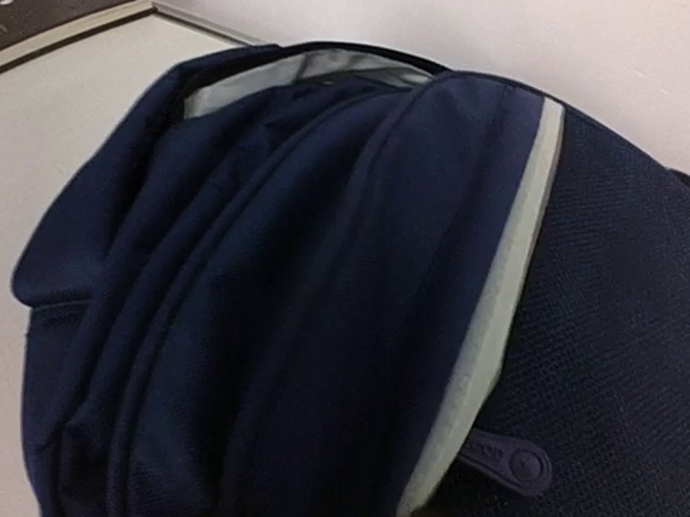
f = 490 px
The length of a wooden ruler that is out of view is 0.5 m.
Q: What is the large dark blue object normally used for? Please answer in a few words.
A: Carrying personal belongings
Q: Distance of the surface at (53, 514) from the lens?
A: 9 centimetres
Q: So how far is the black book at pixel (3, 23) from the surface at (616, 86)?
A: 40 centimetres
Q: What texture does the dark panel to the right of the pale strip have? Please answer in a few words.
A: A woven, mesh-like texture
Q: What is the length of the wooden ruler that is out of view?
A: The wooden ruler is 0.5 m long.
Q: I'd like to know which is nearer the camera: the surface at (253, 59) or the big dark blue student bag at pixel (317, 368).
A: the big dark blue student bag at pixel (317, 368)
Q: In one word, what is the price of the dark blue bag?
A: Unknown
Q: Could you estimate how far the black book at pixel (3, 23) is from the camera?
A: 25 centimetres
